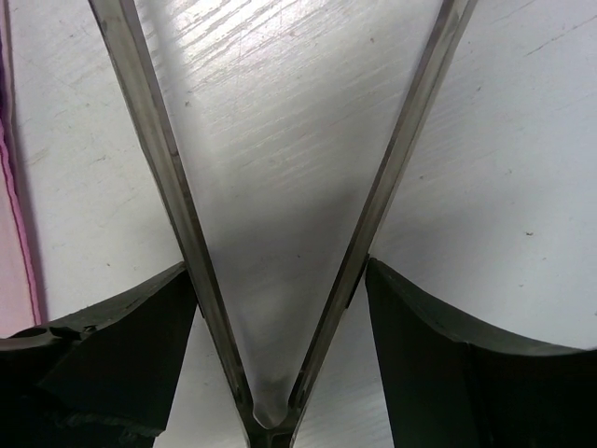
closer to camera: pixel (431, 417) or pixel (370, 194)?

pixel (431, 417)

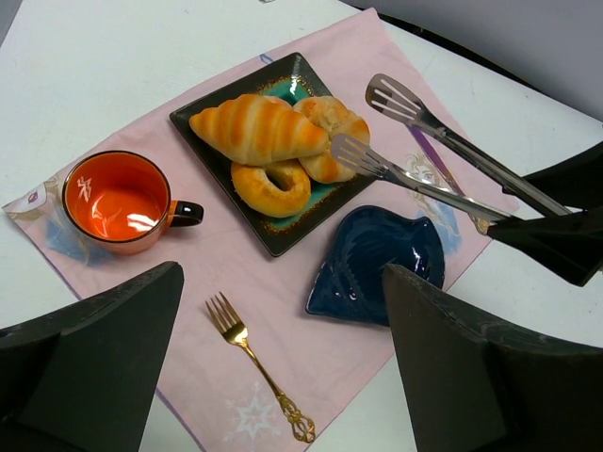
closer to camera: pixel (64, 408) or pixel (413, 280)?

pixel (64, 408)

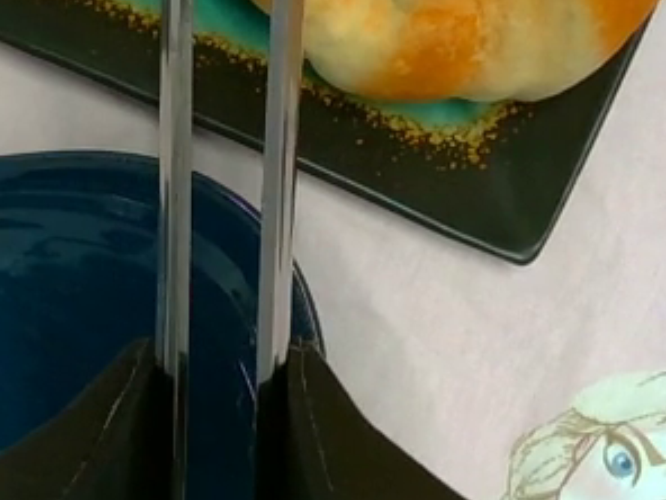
closer to camera: pixel (613, 34) or pixel (523, 323)?

pixel (613, 34)

